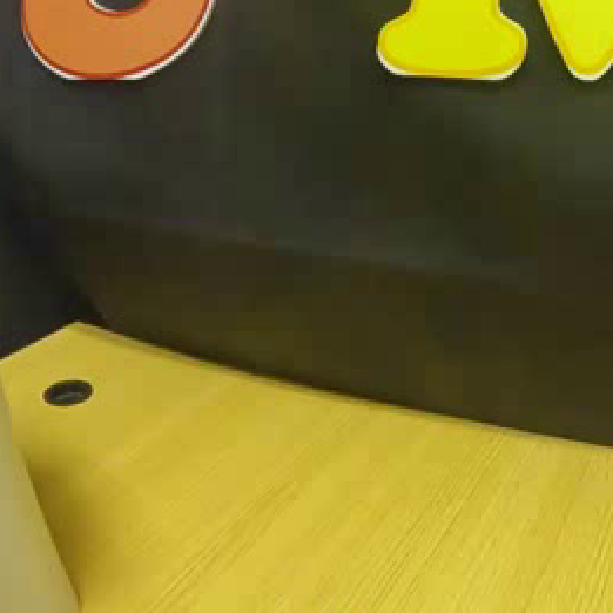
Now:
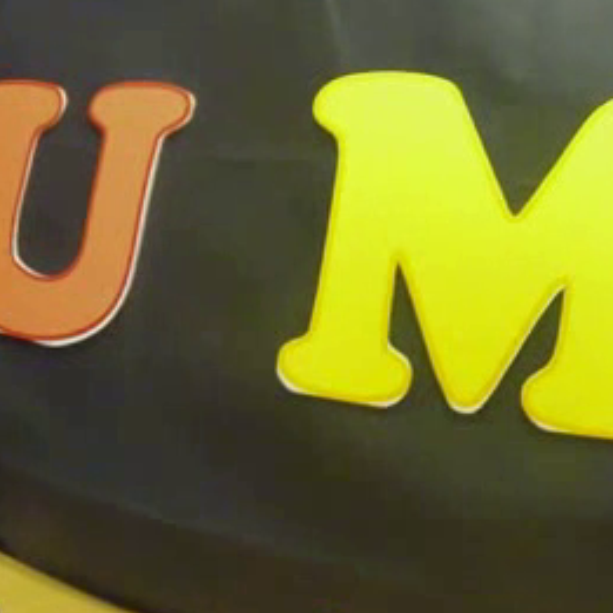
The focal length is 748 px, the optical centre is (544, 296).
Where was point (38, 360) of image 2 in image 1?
[119, 98]
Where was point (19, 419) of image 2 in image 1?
[101, 165]
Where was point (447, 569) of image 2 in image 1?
[573, 275]
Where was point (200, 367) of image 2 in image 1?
[293, 68]
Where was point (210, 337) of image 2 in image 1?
[302, 34]
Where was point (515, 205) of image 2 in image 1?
out of view
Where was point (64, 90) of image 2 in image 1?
out of view
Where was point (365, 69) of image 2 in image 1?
out of view
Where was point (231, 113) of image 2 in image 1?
out of view
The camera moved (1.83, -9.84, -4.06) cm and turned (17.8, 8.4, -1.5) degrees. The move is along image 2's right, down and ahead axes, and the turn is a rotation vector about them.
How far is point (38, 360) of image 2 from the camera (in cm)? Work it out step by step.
Same point in image 1: (119, 98)
Lens distortion: too large to triangulate
Depth ≈ 58.9 cm
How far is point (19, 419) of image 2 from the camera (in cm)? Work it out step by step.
Same point in image 1: (101, 165)
Lens distortion: too large to triangulate
Depth ≈ 58.7 cm
